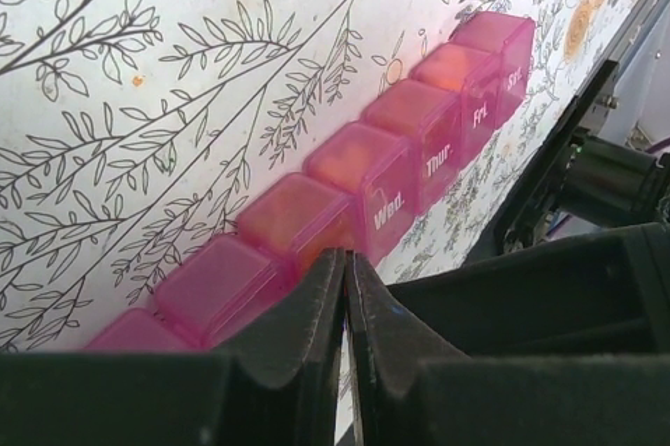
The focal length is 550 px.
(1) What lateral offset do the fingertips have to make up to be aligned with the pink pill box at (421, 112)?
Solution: About 0.025 m to the right, I think.
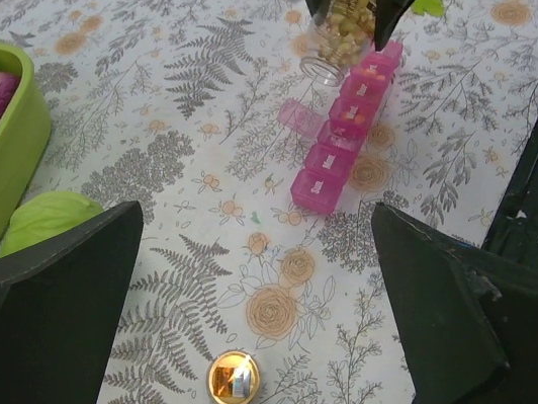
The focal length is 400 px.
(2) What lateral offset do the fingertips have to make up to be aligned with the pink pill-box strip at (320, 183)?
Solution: About 0.050 m to the right, I think.
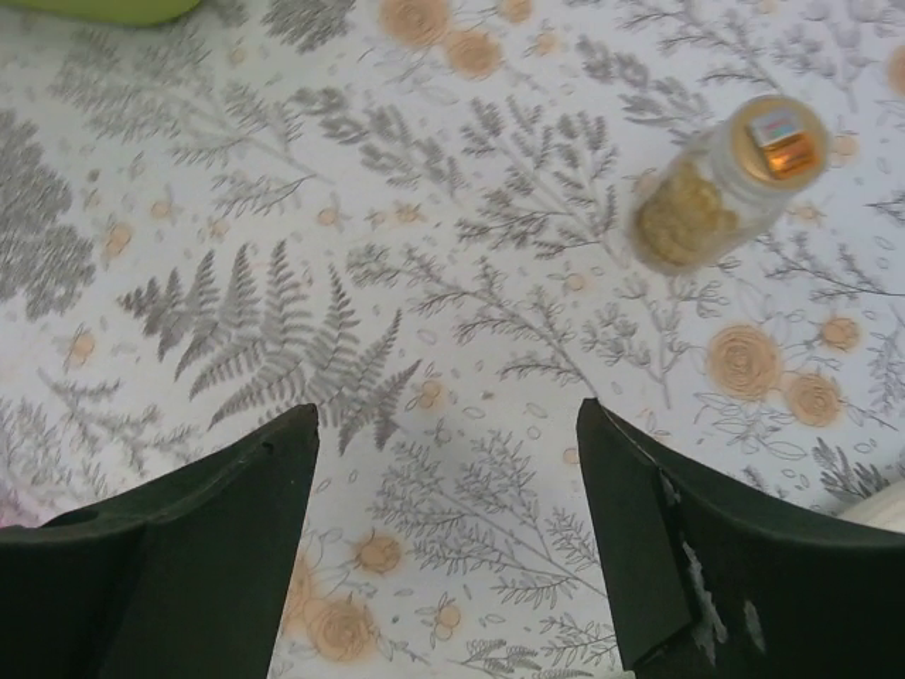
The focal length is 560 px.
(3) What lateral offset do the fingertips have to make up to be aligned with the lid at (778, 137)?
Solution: About 0.120 m to the right, I think.
